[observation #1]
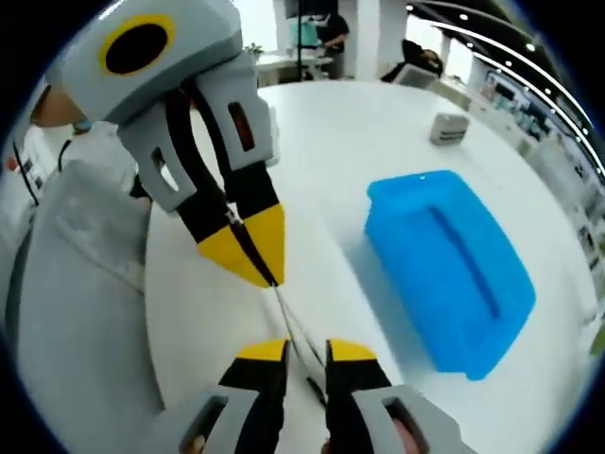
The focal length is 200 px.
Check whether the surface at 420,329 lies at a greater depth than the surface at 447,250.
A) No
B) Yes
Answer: A
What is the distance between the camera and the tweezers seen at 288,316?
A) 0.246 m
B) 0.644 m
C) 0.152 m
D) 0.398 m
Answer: C
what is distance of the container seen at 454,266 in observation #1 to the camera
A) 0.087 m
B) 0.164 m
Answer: B
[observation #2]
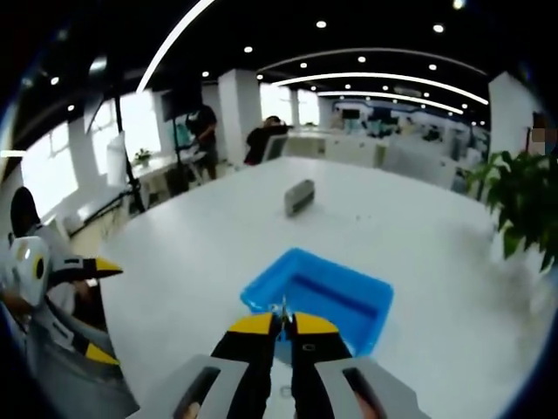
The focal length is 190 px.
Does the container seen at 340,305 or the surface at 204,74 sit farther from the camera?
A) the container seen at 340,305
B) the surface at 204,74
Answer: B
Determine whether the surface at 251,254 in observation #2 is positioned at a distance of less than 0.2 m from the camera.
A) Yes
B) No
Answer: B
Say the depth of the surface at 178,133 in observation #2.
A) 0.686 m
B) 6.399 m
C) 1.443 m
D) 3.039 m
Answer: C
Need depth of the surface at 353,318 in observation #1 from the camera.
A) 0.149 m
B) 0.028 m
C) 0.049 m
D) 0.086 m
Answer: A
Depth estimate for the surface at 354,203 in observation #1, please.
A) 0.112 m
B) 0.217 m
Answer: B
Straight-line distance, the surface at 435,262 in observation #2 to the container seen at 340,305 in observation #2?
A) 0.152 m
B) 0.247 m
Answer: B
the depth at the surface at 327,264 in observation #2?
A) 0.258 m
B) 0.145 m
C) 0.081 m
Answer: A
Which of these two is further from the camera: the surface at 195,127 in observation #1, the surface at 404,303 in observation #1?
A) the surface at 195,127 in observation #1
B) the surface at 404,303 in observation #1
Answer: A
